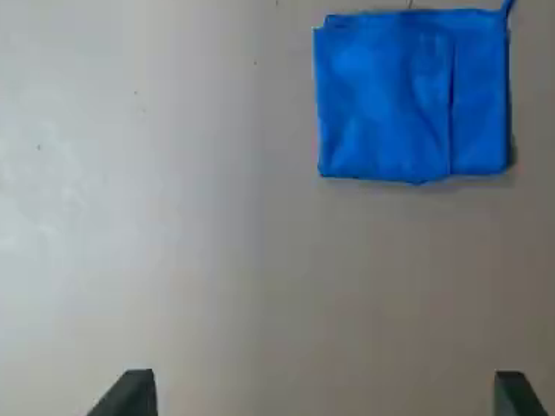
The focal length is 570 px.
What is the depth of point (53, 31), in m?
0.519
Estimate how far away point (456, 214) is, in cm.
53.5
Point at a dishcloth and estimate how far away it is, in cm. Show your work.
Location: (411, 99)
Edge pixels: (314, 79), (509, 69)
Span in pixels = √((509 − 314)² + (79 − 69)²) = 195 px
True span ≈ 17.2 cm
Depth = focal length × true span ÷ span in pixels = 570 × 17.2 ÷ 195 = 50.3 cm
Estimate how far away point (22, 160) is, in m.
0.544
